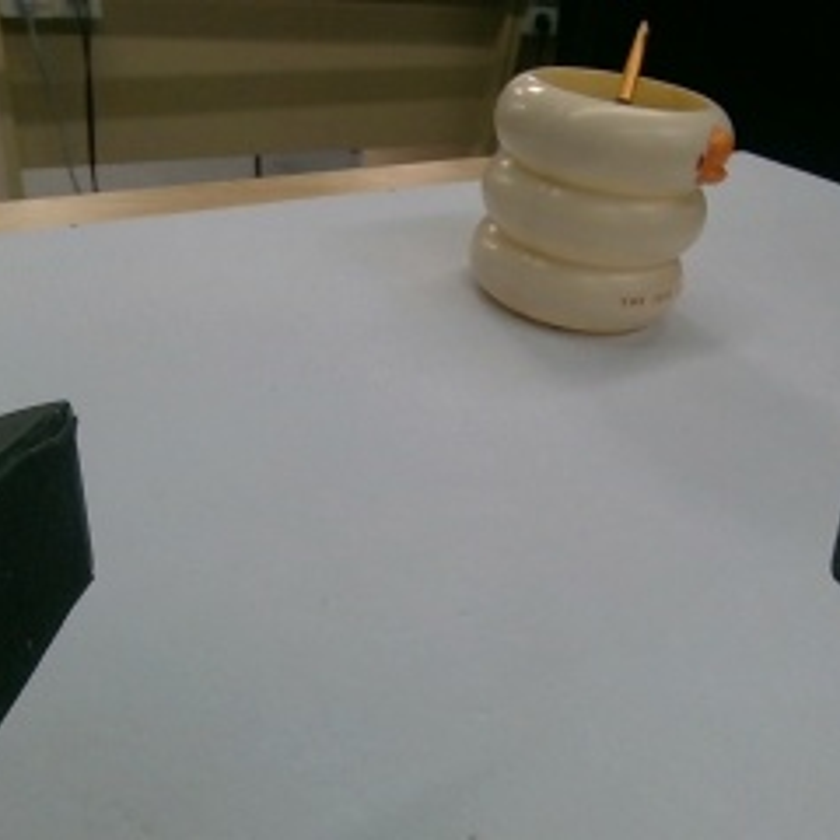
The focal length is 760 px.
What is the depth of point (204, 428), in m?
0.264
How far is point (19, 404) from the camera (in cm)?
26.3
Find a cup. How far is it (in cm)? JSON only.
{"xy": [593, 197], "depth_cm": 31.7}
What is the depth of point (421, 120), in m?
1.899
